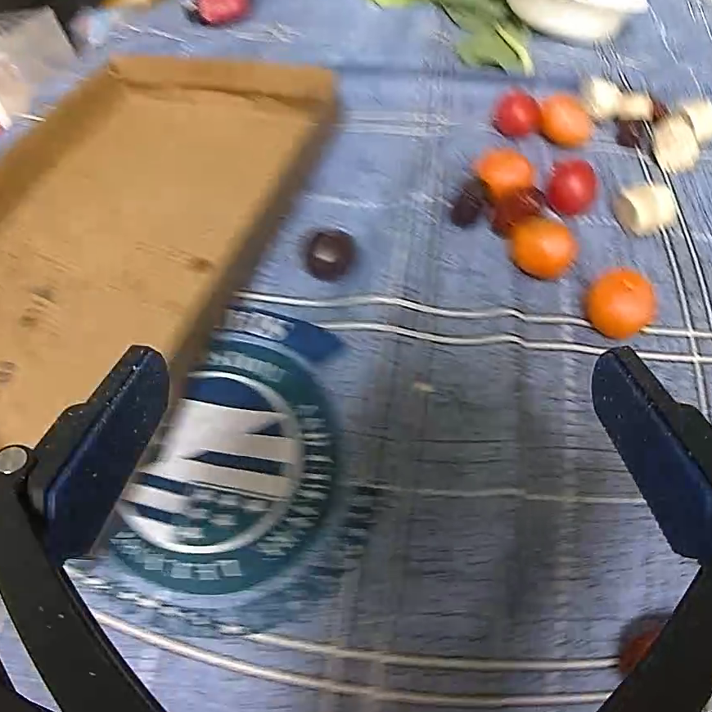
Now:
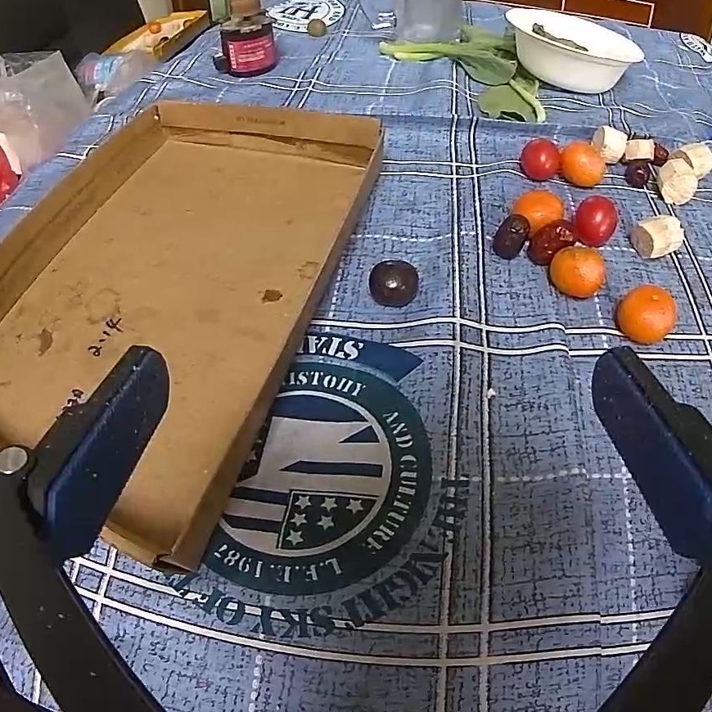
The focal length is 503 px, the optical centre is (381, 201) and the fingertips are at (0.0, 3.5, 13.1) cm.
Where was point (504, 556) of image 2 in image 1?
[412, 580]
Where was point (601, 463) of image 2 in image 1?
[541, 482]
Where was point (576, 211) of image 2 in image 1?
[552, 176]
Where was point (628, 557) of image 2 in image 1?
[559, 596]
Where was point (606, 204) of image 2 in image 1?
[585, 168]
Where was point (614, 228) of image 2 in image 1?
[593, 198]
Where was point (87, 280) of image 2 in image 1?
[30, 249]
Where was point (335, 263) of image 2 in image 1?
[271, 229]
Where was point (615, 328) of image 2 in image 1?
[583, 317]
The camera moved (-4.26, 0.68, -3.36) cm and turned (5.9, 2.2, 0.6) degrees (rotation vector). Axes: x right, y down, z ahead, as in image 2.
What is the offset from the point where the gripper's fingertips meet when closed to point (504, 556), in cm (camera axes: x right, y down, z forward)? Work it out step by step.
In image 1: (412, 580)
Lens distortion: noticeable, but triangulation still works here
With the camera's turn undone = (412, 580) rotated by (-5.9, -2.2, -0.6) degrees = (399, 667)
Shift in y = 667 − 556 = 111 px
Pixels from centre = 667 − 201 = 466 px
Depth = (focal length × move down − pixels from centre × move ahead) / shift = (503 × 0.68 − 466 × (-3.36)) / 111 = (342.04 − (-1565.76)) / 111 = 1907.8 / 111 = 17.2 cm
Right of the camera ≈ 5.3 cm
Down from the camera ≈ 15.2 cm
From the fingertips = (right, down, depth) − fingertips = (5.3, 15.2, 17.2) − (0.0, 3.5, 13.1) = (5.3, 11.7, 4.1) cm
Between the fingers? no
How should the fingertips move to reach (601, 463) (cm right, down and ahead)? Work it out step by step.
In image 1: (541, 482)
Lens distortion: too large to triangulate
Depth ≈ 19.3 cm
Right of the camera ≈ 10.1 cm
Down from the camera ≈ 12.1 cm
From the fingertips = (right, down, depth) − fingertips = (10.1, 12.1, 19.3) − (0.0, 3.5, 13.1) = (10.1, 8.6, 6.2) cm
Between the fingers? no
